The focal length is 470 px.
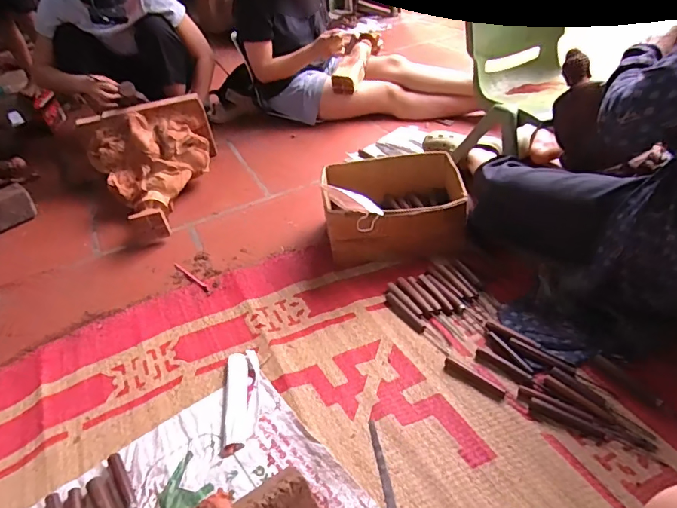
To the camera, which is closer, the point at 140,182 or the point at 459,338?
the point at 459,338

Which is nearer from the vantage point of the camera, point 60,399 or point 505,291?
point 60,399

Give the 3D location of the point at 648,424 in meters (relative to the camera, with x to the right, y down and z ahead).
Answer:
(0.495, 0.272, 0.754)

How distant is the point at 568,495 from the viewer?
0.688 m

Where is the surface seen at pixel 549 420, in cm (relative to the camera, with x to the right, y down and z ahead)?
(35.0, 27.6, 78.1)

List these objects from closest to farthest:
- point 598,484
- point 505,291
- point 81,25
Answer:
point 598,484 → point 505,291 → point 81,25

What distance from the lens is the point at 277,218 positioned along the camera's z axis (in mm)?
1367

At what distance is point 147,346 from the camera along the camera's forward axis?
1018 millimetres

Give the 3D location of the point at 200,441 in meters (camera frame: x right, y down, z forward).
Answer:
(-0.238, 0.324, 0.818)

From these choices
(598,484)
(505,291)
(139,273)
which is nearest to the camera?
(598,484)

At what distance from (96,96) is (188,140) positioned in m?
0.407

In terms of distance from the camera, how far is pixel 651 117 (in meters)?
0.699

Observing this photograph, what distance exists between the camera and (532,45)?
125.5cm

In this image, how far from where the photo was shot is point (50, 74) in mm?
1701

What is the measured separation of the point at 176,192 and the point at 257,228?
0.946ft

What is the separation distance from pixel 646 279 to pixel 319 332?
614mm

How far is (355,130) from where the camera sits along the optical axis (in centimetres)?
177.7

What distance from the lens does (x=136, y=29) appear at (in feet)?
5.323

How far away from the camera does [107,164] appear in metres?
1.551

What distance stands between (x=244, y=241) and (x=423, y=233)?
50.1 cm

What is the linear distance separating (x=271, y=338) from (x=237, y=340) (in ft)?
0.238

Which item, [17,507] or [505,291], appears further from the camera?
[505,291]

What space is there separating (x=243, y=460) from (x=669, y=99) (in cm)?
85.2
